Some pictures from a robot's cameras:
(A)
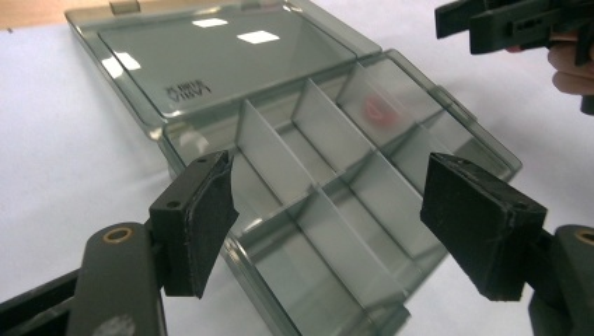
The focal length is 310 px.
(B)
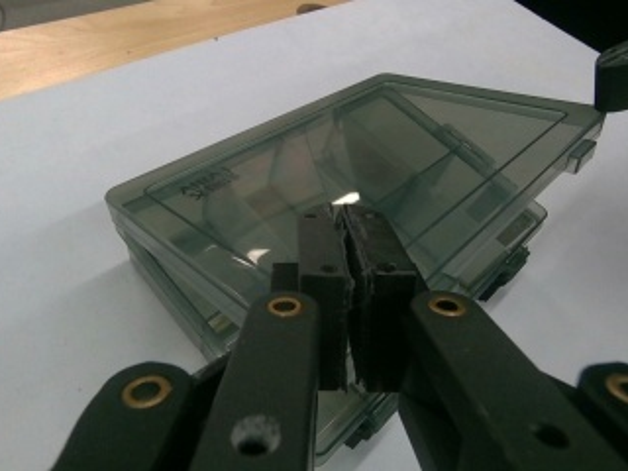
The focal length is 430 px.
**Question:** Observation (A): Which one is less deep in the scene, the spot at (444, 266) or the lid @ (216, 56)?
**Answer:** The spot at (444, 266) is the nearer one.

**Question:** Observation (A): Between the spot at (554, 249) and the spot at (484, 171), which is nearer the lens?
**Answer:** the spot at (554, 249)

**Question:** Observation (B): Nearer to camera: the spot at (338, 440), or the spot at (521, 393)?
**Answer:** The spot at (521, 393) is in front.

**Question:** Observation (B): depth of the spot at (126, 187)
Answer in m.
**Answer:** The spot at (126, 187) sits about 0.191 m away.

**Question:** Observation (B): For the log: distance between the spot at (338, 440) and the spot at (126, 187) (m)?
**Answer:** Straight line: 0.140 m.

